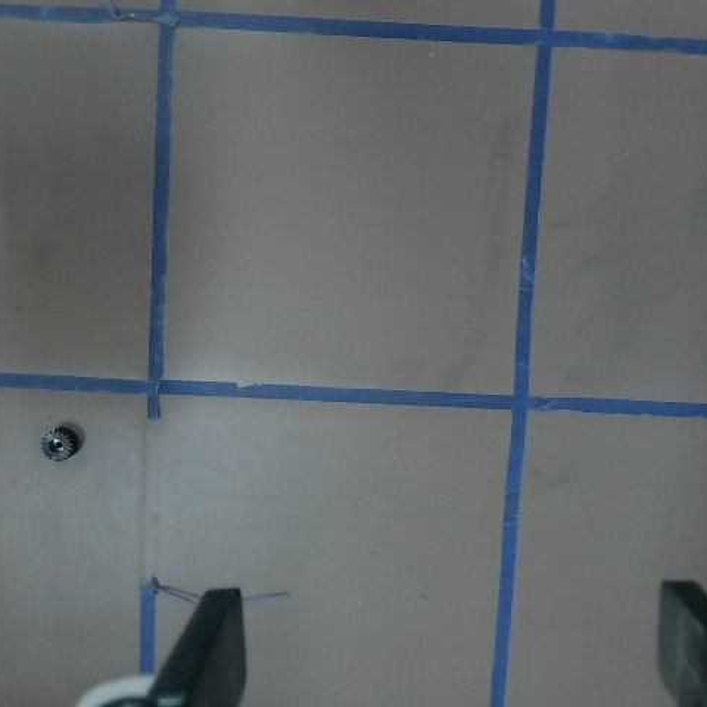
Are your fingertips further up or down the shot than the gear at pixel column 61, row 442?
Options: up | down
down
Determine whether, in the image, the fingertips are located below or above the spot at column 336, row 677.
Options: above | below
above
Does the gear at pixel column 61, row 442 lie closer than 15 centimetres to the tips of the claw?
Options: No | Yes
No
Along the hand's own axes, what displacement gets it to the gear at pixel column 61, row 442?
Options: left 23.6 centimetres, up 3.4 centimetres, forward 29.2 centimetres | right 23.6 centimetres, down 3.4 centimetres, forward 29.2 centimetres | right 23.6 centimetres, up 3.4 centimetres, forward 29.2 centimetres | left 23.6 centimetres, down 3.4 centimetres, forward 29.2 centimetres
left 23.6 centimetres, down 3.4 centimetres, forward 29.2 centimetres
